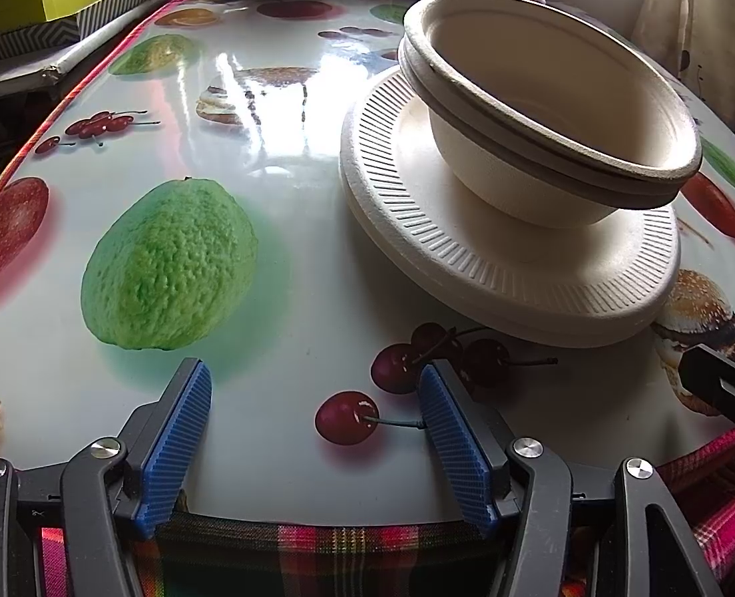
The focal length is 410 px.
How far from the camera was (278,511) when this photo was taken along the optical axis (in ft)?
0.34

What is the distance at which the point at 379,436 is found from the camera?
119 mm

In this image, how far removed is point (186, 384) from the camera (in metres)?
0.10

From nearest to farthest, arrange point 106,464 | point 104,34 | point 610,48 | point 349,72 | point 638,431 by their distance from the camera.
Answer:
point 106,464 → point 638,431 → point 610,48 → point 349,72 → point 104,34

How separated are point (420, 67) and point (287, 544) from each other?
149mm

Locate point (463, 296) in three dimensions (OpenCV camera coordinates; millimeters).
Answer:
(31, 0, 132)

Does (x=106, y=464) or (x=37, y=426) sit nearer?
(x=106, y=464)

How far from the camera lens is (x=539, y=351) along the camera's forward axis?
0.14 m

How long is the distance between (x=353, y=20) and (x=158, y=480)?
408 millimetres

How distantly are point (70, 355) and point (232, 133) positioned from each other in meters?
0.14

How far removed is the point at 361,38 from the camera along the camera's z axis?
30.4 centimetres

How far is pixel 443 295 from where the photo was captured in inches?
5.30

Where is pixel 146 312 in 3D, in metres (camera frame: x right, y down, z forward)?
(-0.079, 0.006, 0.132)

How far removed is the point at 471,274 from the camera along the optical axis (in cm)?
13.5

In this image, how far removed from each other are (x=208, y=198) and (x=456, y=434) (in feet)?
0.47

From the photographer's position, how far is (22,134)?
52.1 cm

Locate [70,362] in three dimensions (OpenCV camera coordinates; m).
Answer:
(-0.103, 0.025, 0.116)

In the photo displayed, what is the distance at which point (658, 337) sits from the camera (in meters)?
0.15

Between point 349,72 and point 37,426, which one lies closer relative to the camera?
point 37,426

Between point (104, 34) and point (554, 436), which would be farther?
point (104, 34)

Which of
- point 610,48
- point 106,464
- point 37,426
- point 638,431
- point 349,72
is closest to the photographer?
point 106,464

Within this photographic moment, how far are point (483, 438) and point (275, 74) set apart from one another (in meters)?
0.26
